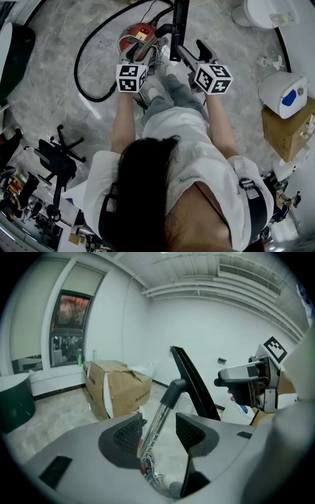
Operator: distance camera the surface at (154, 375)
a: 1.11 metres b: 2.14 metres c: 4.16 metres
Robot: b
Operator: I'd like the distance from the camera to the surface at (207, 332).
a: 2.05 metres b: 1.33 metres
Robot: b
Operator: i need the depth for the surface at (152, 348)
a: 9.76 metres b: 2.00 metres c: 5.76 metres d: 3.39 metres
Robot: b
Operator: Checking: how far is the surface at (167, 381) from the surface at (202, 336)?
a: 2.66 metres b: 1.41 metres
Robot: b
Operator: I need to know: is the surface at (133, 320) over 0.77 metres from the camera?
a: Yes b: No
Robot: a
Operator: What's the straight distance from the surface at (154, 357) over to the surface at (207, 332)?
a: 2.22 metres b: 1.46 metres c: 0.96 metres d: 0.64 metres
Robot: b
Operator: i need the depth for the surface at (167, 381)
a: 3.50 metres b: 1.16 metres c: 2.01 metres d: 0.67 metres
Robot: c
